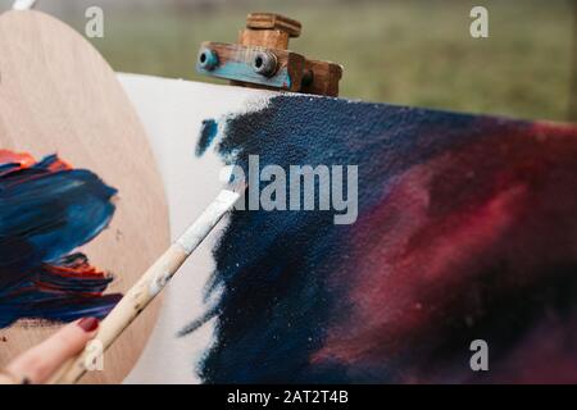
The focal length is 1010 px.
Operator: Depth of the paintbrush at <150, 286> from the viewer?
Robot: It's 54.7 cm away.
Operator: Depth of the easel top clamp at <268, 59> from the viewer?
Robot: It's 59.1 cm away.
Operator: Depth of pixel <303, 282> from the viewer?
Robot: It's 60.1 cm away.
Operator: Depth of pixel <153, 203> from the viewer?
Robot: It's 63.4 cm away.
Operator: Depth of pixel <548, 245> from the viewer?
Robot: It's 55.5 cm away.
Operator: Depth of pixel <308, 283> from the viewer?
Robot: It's 60.0 cm away.
